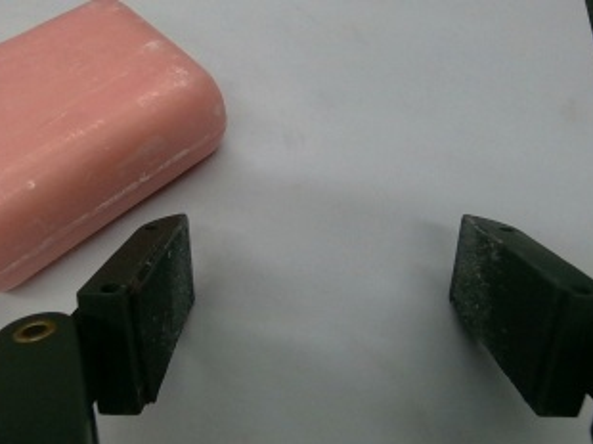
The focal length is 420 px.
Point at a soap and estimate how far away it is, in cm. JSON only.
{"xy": [46, 144], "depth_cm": 9.0}
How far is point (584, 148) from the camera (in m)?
0.13
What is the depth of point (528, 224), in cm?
11.8
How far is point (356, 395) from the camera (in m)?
0.10
